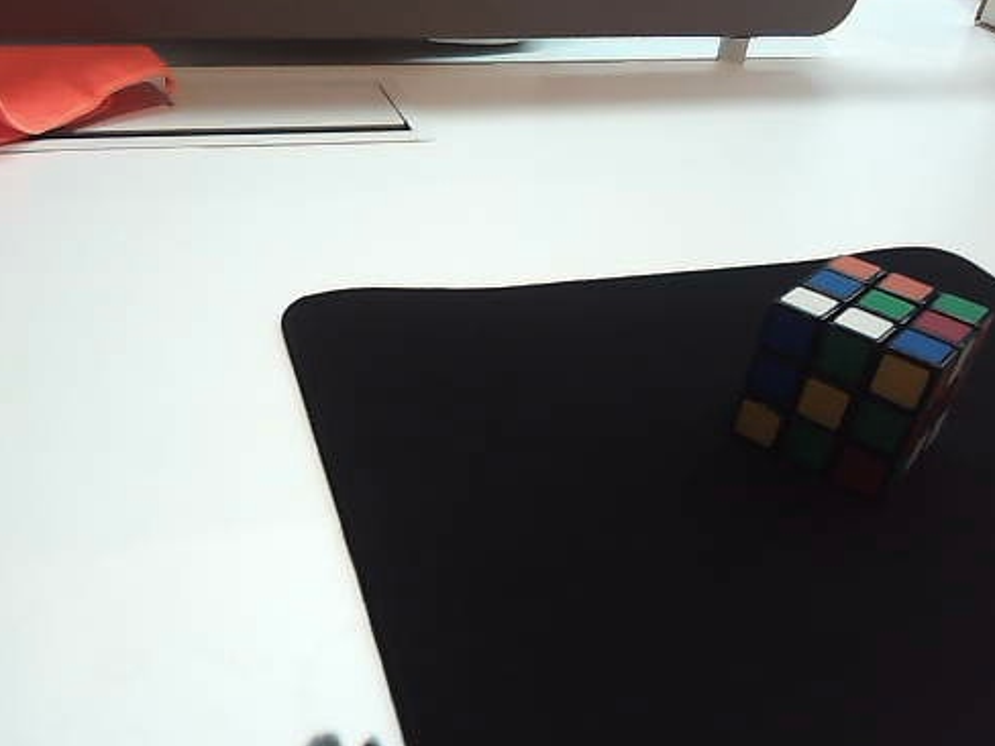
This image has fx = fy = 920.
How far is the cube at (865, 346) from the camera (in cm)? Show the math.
Real span ≈ 7.8 cm
Edge pixels: (808, 467), (900, 274)
Span in pixels = √((900 - 808)² + (467 - 274)²) = 214 px
Depth = focal length × real span / span in pixels = 920 × 7.8 / 214 = 33.5 cm
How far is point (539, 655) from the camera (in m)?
0.262
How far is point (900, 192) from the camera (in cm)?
57.3
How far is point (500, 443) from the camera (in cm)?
34.0
